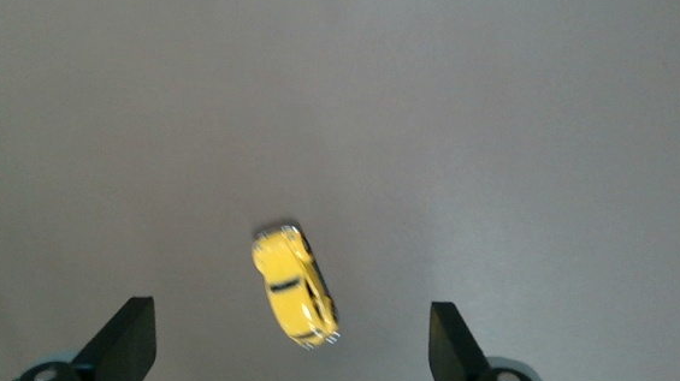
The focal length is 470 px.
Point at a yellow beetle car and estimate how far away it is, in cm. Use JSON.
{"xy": [299, 296], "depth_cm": 38.9}
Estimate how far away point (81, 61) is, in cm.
41.1
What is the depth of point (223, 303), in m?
0.44
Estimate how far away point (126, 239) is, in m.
0.44
